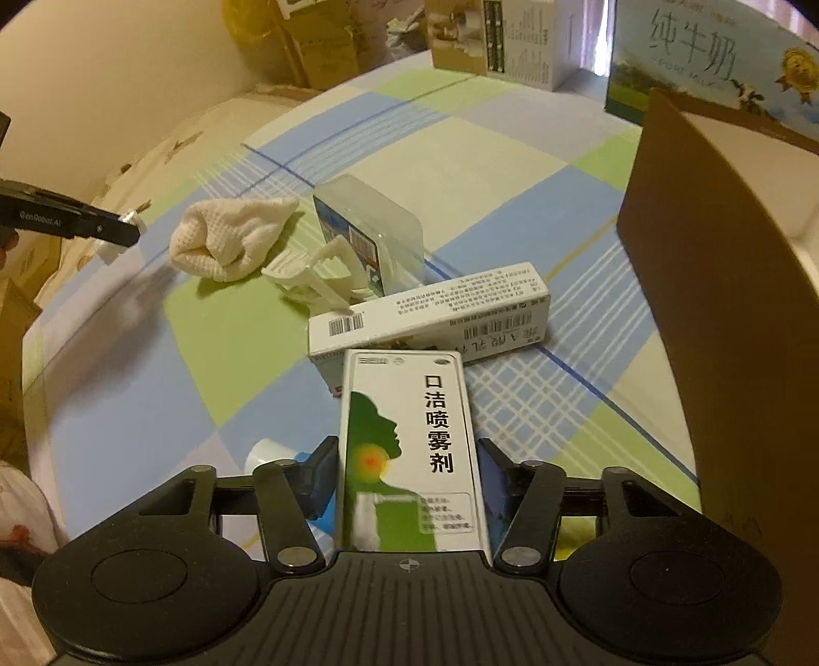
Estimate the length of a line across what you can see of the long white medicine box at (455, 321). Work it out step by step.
True size ≈ 12.4 cm
Edges: (310, 358), (550, 298)
Size in pixels = √((550 - 310)² + (358 - 298)²) = 247 px
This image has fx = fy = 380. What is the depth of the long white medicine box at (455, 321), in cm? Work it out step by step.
Depth = focal length · true size / size in pixels = 380 · 12.4 / 247 = 19.1 cm
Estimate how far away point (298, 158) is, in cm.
35.4
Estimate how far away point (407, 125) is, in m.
0.36
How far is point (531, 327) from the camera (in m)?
0.20
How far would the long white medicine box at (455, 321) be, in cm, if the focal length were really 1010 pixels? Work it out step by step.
Depth = focal length · true size / size in pixels = 1010 · 12.4 / 247 = 50.7 cm
